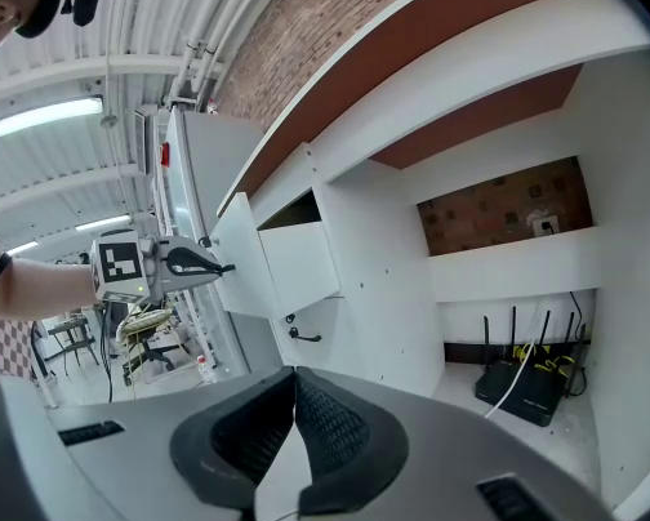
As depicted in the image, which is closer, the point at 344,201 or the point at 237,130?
the point at 344,201

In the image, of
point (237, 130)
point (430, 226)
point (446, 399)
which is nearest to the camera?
point (446, 399)

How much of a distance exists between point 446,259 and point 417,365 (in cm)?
31.8

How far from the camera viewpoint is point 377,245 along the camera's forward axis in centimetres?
39.6

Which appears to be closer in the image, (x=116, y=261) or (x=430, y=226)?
(x=116, y=261)

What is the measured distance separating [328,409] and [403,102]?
29.8 centimetres

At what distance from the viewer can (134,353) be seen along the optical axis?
114.4 cm

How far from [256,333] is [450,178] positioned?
3.188 ft

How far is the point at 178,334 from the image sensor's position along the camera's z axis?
5.693ft

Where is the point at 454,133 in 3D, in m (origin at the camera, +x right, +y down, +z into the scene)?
(0.328, -0.311, 0.403)

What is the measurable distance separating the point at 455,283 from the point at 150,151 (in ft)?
11.429

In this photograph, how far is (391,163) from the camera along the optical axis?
0.526m

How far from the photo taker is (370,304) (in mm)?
350

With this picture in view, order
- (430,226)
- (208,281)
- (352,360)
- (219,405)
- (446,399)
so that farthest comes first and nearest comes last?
1. (430,226)
2. (446,399)
3. (352,360)
4. (208,281)
5. (219,405)

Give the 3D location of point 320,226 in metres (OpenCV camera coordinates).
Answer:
(-0.007, -0.056, 0.317)

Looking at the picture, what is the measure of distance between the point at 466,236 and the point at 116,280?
0.880m

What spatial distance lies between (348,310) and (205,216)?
78.1cm

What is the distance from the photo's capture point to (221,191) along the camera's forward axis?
2.754ft

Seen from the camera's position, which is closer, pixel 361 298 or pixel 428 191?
pixel 361 298

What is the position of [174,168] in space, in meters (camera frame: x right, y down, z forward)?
(-0.765, -0.501, 0.788)

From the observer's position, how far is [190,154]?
0.744 m

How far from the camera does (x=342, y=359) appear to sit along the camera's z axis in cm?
36.2

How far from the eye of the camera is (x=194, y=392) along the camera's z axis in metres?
0.059
